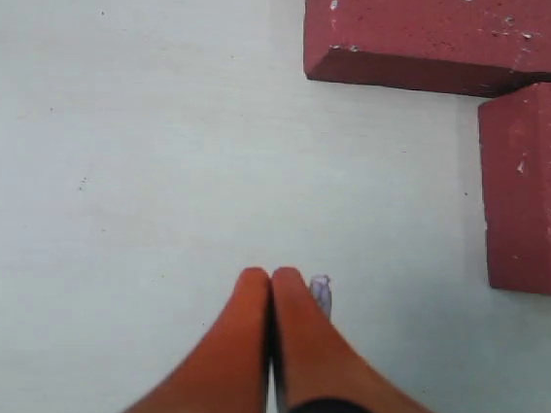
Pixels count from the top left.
From the viewpoint of this photo, the point at (x=444, y=287) is 0.30 m away.
From the viewpoint of this photo, the point at (x=302, y=347) is 0.08 m away.
From the viewpoint of this photo, the point at (x=284, y=132) is 0.28 m away.
